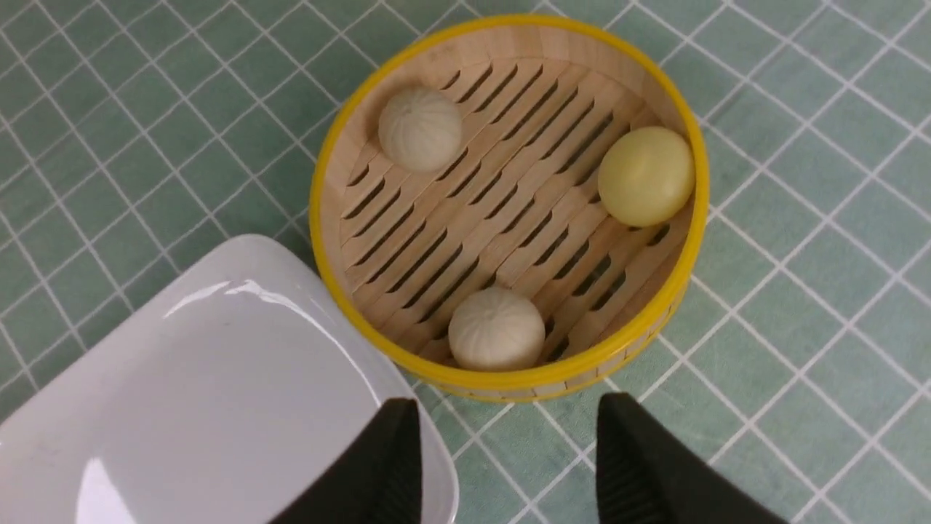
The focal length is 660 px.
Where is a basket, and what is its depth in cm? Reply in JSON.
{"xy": [509, 383], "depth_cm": 33.6}
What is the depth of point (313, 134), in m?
0.483
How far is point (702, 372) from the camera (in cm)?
38.2
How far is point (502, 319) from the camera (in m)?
0.344
